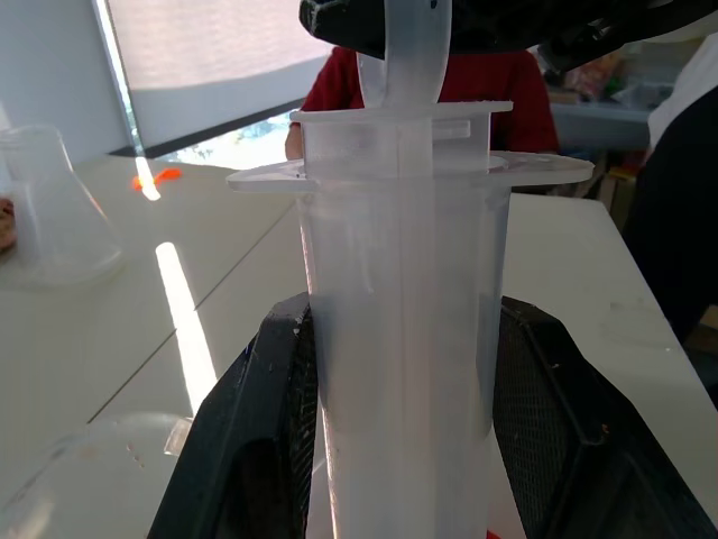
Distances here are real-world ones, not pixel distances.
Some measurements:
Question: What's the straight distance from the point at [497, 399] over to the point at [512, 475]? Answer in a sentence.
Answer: The real-world distance between the point at [497, 399] and the point at [512, 475] is approximately 0.6 in.

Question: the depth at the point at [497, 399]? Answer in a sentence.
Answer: The point at [497, 399] appears at a camera distance of 3.5 in.

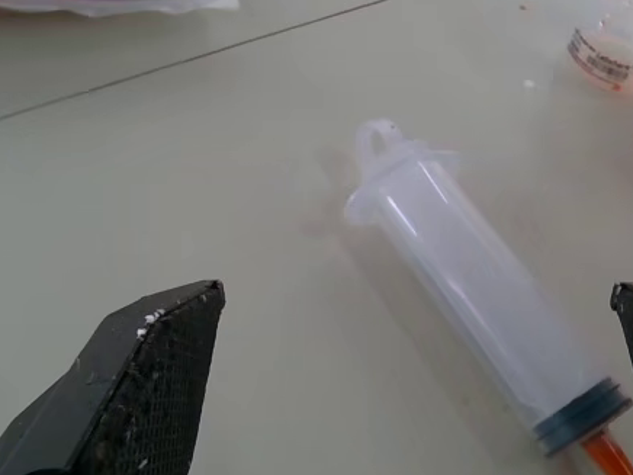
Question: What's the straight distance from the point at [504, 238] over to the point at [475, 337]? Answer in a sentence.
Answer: The real-world distance between the point at [504, 238] and the point at [475, 337] is approximately 2.5 in.

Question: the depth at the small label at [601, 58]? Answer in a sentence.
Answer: The small label at [601, 58] appears at a camera distance of 12.0 in.

